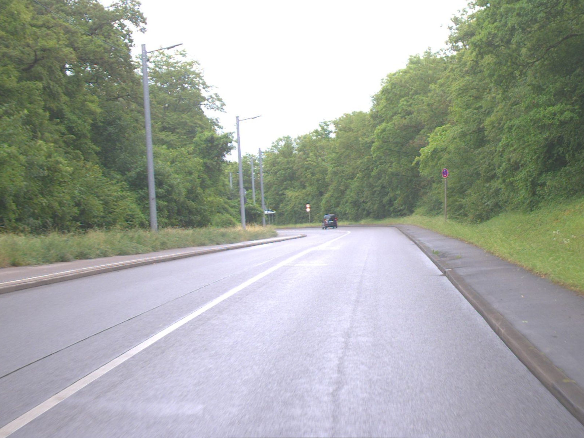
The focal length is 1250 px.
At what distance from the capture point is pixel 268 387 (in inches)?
396

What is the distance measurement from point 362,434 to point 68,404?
2.36 m

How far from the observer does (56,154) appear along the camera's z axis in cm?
4958

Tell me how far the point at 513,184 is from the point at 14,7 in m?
23.4

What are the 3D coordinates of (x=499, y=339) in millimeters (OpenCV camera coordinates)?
(2215, 1280, 13292)

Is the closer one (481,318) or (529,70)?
(481,318)

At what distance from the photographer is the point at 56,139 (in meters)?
53.9

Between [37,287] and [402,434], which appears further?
[37,287]

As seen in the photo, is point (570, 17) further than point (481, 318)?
Yes

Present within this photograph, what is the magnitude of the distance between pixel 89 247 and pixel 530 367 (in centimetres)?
2727

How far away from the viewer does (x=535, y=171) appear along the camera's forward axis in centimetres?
5029

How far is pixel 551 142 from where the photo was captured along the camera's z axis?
43.4m

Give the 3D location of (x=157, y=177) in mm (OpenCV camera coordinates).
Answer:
(-7418, -2241, 69036)

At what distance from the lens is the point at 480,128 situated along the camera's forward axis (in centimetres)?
6676

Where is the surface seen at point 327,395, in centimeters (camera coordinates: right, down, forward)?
(28, 135, 967)

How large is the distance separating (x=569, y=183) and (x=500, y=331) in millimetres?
31782

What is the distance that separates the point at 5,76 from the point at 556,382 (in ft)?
138

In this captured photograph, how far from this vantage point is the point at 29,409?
8.97 meters

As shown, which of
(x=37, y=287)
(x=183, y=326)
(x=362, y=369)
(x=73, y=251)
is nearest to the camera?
(x=362, y=369)

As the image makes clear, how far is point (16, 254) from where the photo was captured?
3163 centimetres

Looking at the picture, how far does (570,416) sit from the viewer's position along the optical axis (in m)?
8.54

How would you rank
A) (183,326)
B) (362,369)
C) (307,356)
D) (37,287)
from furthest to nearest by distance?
(37,287) → (183,326) → (307,356) → (362,369)

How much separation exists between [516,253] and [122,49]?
4577 cm
